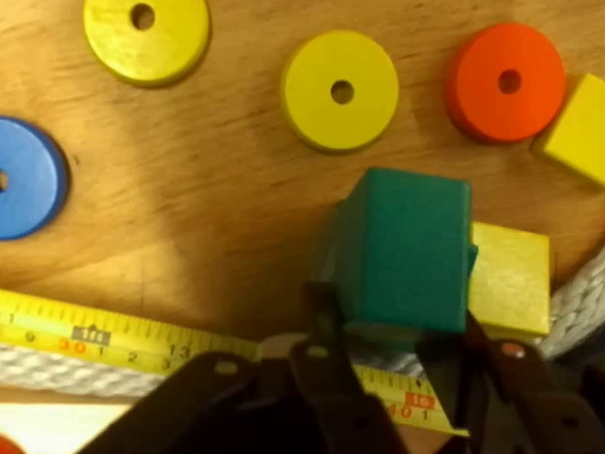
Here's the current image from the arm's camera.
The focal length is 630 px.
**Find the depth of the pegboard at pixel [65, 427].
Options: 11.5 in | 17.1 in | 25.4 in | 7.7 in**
7.7 in

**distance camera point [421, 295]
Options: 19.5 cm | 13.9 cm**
13.9 cm

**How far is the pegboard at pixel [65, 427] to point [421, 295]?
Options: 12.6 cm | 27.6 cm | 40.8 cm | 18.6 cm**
12.6 cm

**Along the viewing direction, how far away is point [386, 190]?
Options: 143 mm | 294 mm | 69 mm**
143 mm

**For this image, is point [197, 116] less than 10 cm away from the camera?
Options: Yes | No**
No

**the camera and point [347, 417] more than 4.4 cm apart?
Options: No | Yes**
Yes

